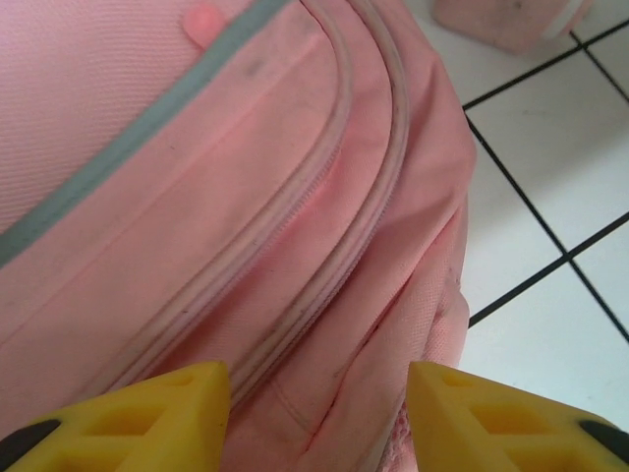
Question: More than 20 centimetres between the camera and the surface at (127, 361)? Yes or no?
Answer: No.

Question: What's the depth to the surface at (171, 400) in centimeters?
Answer: Roughly 7.2 centimetres.

Question: What is the distance between the surface at (488, 106) and the surface at (323, 360), measured point to point in centimeters?
Answer: Roughly 18.6 centimetres.

Question: How far off is the surface at (489, 34) from the surface at (171, 400) in centimeters?
Answer: Roughly 25.4 centimetres.

